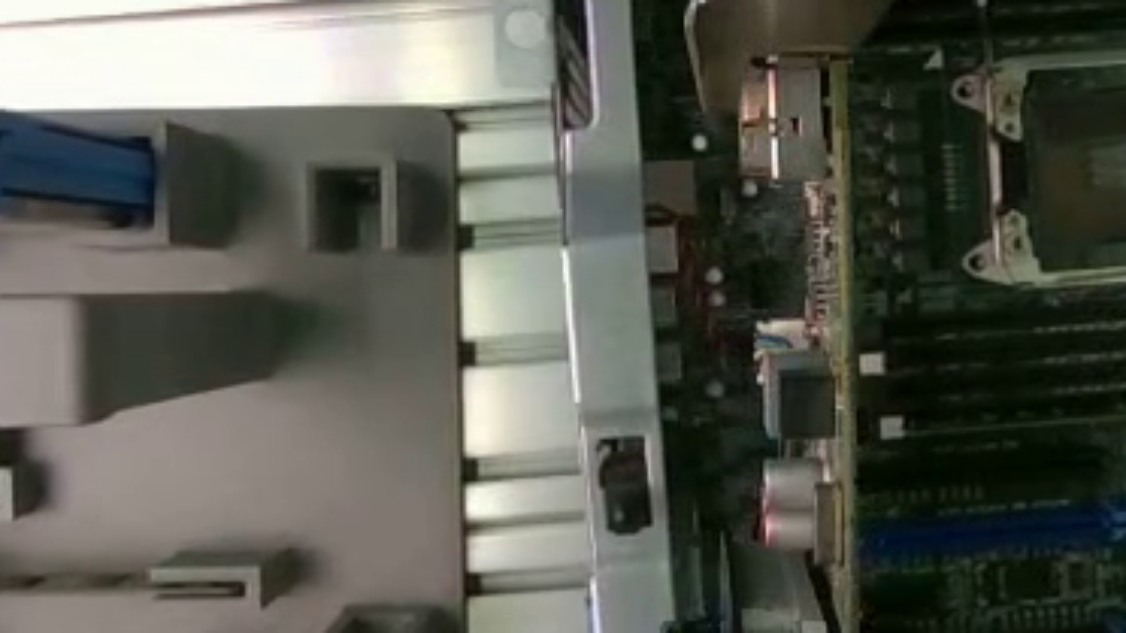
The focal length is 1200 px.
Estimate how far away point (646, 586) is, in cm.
24.1
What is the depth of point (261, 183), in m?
0.398
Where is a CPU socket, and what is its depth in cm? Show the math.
Pixel: (1112, 146)
Edge pixels: (1098, 54), (1114, 278)
Span in pixels = √((1114 - 1098)² + (278 - 54)²) = 225 px
Physical span ≈ 7.3 cm
Distance = focal length × physical span / span in pixels = 1200 × 7.3 / 225 = 38.9 cm
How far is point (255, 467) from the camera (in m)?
0.402
